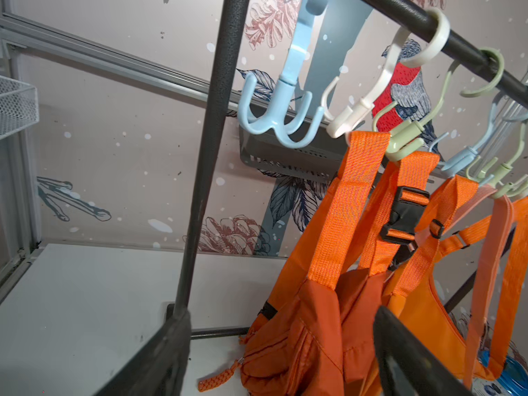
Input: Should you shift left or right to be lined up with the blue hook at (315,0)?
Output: The blue hook at (315,0)? right.
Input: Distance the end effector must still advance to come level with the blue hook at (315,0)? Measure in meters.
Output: Around 0.157 m to go.
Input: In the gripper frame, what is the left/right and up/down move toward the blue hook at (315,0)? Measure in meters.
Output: Move the gripper 0.027 m right and 0.126 m up.
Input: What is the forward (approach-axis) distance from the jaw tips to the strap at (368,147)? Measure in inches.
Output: Approximately 6.4 in.
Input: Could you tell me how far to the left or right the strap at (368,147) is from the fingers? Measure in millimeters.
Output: 89 mm right, roughly.
